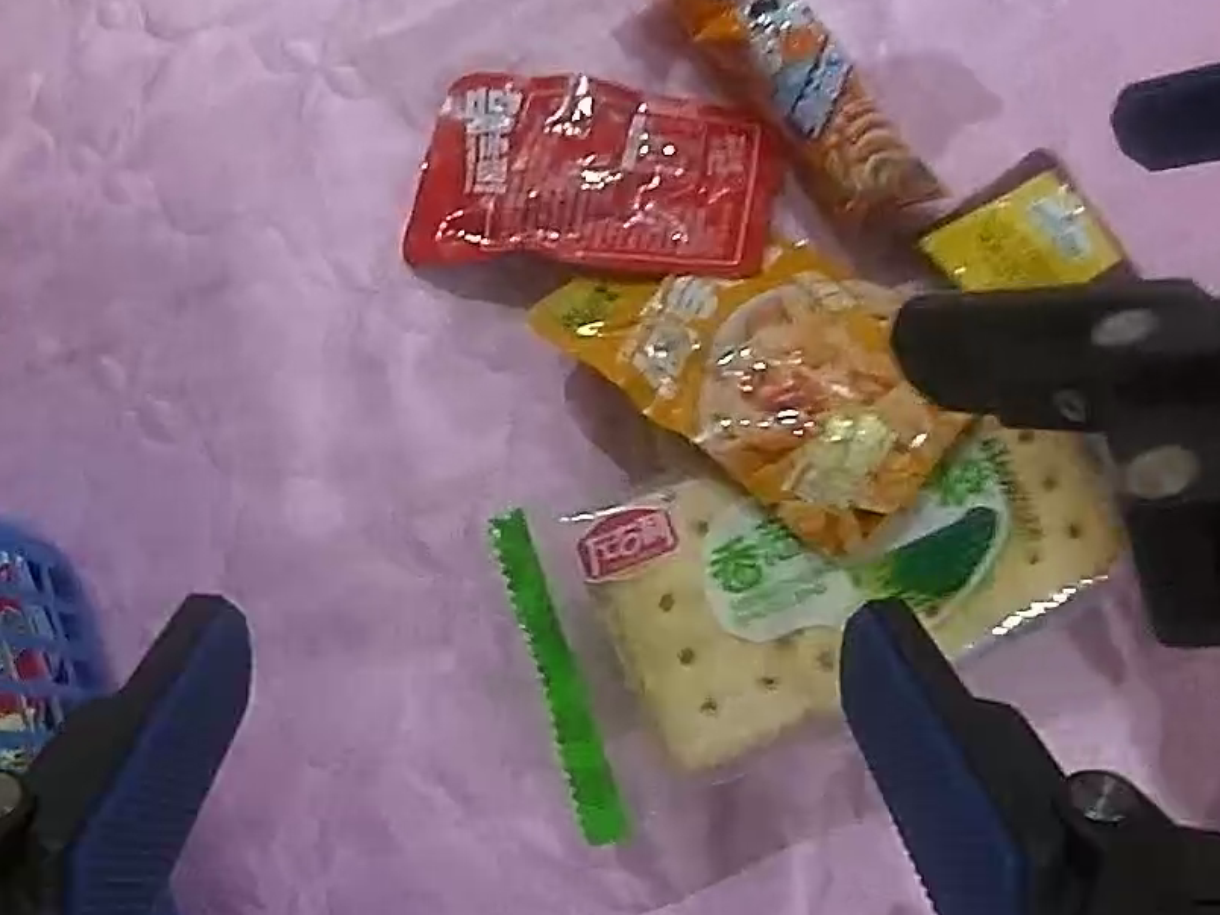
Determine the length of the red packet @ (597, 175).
8.7 cm

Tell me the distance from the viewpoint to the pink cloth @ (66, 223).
24.0 cm

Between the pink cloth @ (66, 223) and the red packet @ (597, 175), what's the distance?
15.1 cm

